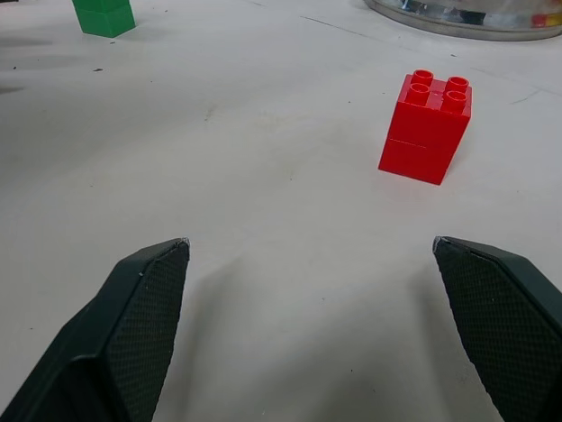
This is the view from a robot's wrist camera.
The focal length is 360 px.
How far does the camera sit from the red cube @ [426, 127]?
=> 5.9 inches.
what is distance between pixel [352, 240] and pixel [117, 313]
=> 3.7 inches.
Pixel [276, 134] nearer to the lens than pixel [352, 240]?
=> No.
how far between the red cube @ [426, 127] and pixel [276, 134]
=> 3.0 inches.
Range to pixel [117, 313]?
=> 2.4 inches.
When you look at this picture and think about how far things are from the camera, which would you say is nearer, pixel [313, 151] or pixel [312, 337]?
=> Pixel [312, 337].
what is distance of pixel [317, 300] to the camera
=> 4.7 inches.
